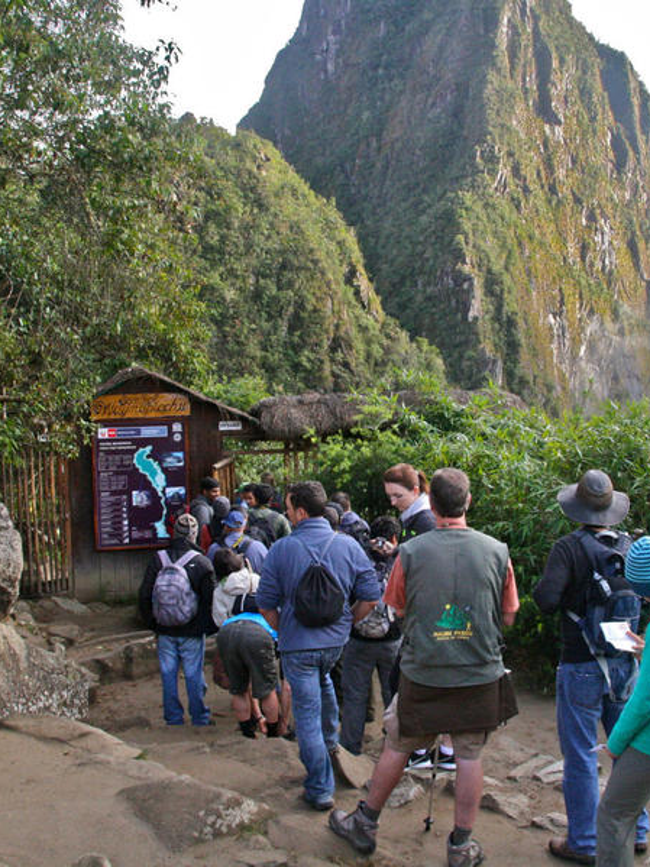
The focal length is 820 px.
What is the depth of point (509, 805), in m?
4.082
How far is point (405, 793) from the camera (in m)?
4.066
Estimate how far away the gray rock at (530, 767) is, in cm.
475.4
